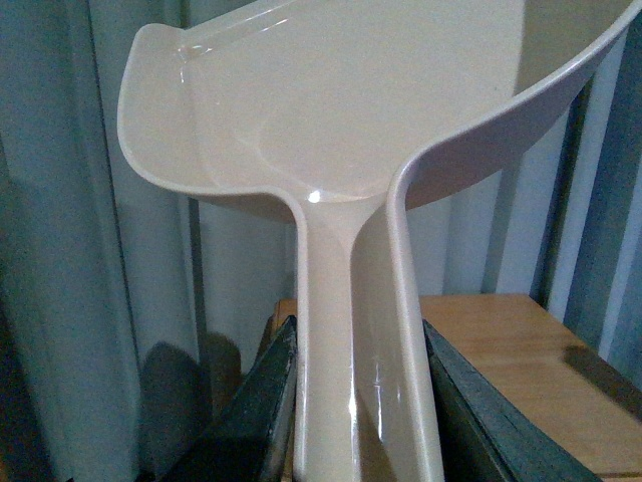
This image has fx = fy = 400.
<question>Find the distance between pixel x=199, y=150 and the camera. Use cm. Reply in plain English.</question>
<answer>In camera coordinates, pixel x=199, y=150 has a depth of 21.9cm.</answer>
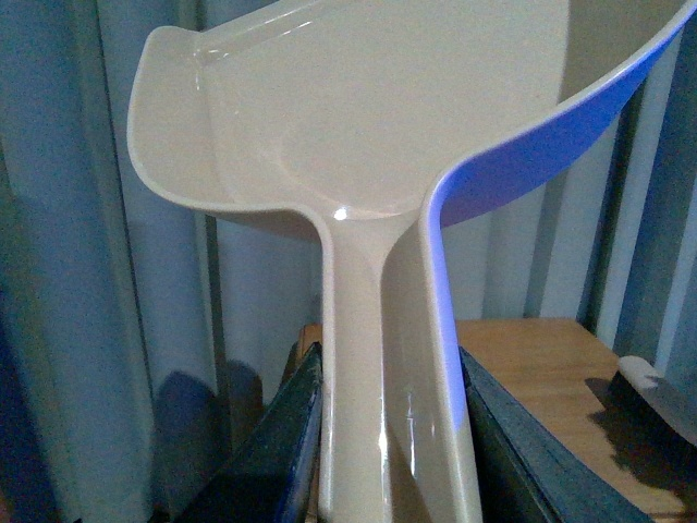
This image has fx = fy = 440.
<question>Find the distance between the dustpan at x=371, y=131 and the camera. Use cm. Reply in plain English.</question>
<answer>In camera coordinates, the dustpan at x=371, y=131 has a depth of 19.4cm.</answer>
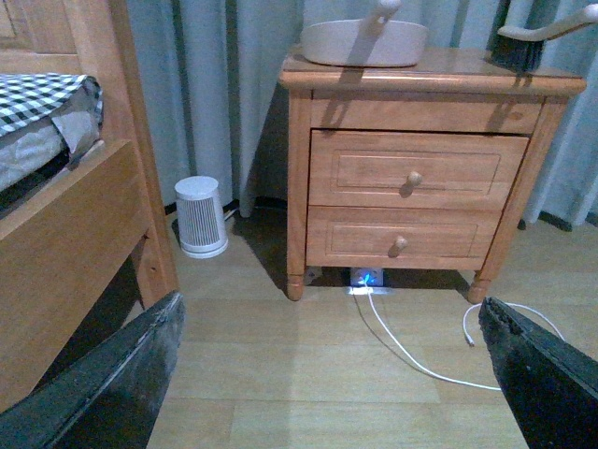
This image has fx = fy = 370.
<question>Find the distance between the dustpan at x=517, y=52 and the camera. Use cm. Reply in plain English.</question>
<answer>In camera coordinates, the dustpan at x=517, y=52 has a depth of 64.6cm.</answer>
